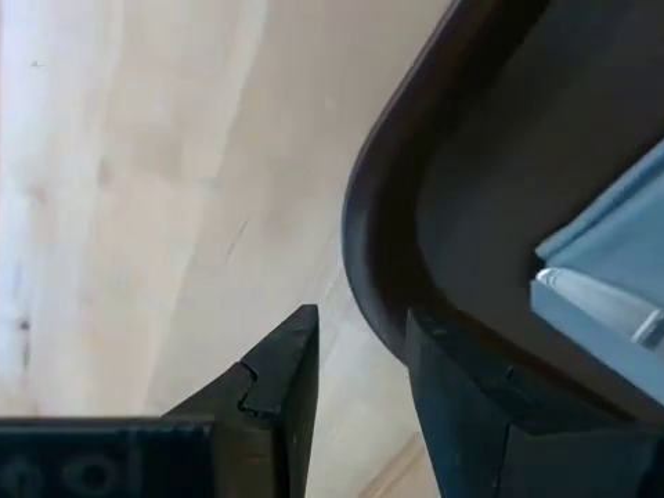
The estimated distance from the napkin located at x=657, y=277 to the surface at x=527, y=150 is 62 mm.
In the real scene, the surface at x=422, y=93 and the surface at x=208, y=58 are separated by 70 mm, point to point.
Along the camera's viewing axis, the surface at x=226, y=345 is 203 mm out.
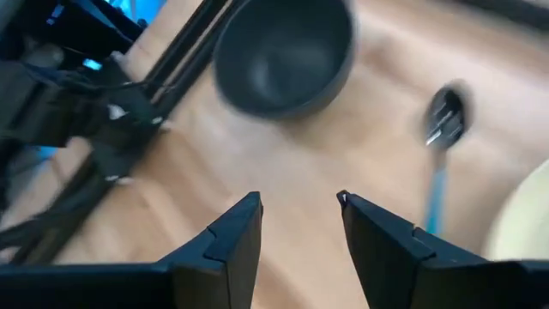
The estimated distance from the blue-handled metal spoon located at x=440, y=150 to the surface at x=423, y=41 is 118 mm.
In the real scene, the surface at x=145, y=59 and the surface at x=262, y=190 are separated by 335 mm, point to point.
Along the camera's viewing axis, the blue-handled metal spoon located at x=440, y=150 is 253 mm out.
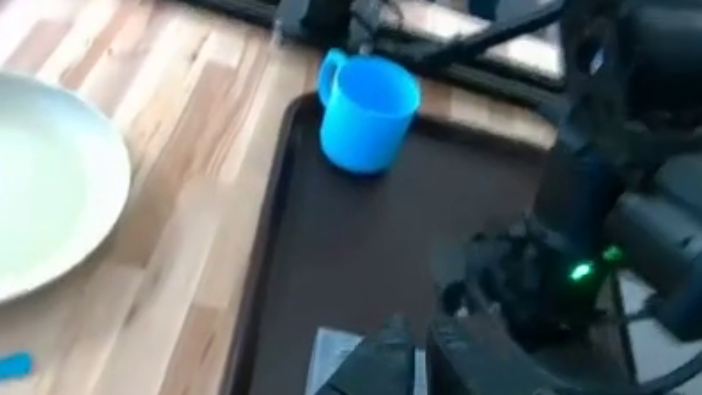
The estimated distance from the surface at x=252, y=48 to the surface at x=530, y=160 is 365 mm.
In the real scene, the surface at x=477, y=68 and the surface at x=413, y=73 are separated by 104 mm, point to point.
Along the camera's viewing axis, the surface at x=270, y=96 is 670 mm out.
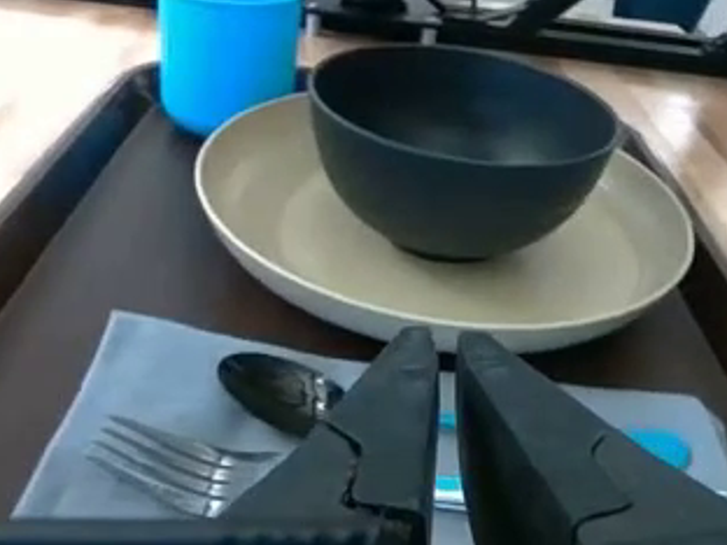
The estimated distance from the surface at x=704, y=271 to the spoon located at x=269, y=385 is 230 mm.
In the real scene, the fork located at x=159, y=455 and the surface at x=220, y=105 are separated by 261 mm, point to point.
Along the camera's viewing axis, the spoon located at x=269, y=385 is 276 mm out.
